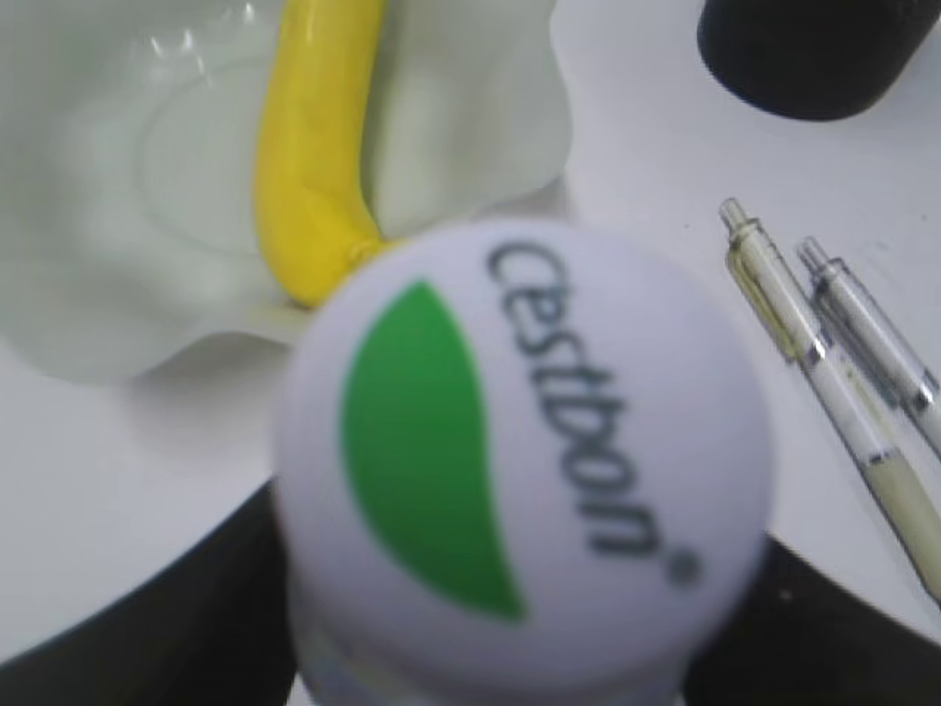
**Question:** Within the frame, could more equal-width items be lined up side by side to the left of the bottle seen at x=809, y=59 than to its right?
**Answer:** yes

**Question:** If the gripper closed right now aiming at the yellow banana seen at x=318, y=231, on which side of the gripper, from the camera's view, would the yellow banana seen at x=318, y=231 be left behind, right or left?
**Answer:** left

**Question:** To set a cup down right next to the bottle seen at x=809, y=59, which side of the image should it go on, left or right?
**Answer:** right

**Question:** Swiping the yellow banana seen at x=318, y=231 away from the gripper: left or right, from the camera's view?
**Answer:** left

